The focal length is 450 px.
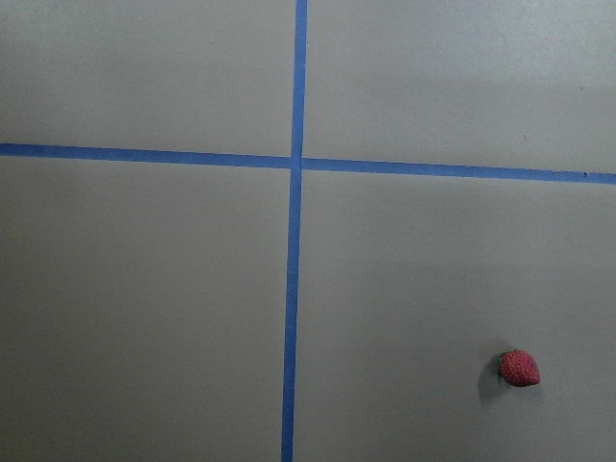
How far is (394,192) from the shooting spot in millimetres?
391

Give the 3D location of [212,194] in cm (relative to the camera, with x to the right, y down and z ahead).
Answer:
(-8.1, -3.3, 37.7)

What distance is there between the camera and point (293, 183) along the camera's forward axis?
38.3cm

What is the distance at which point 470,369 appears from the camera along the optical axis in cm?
39.9

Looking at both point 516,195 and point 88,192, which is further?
point 516,195

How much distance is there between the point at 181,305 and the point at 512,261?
0.960 feet

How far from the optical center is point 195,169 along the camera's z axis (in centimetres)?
37.5

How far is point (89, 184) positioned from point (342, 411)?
28.6cm

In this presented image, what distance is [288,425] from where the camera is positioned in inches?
15.10

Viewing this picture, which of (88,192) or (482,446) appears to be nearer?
(88,192)

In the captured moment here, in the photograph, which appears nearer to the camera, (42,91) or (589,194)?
(42,91)

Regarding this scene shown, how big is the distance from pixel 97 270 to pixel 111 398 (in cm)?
10.7

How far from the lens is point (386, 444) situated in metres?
0.392

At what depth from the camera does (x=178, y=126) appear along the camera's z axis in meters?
0.373

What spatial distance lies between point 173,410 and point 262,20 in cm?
33.7

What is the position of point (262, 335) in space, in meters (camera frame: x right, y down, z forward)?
(-0.039, 0.087, 0.381)

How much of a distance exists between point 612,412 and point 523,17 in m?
0.371

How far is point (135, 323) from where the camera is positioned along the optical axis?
0.372 metres

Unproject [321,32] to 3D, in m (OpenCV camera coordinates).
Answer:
(0.012, -0.172, 0.383)

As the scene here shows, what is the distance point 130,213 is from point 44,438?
198 millimetres

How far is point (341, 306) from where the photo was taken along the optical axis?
0.388m
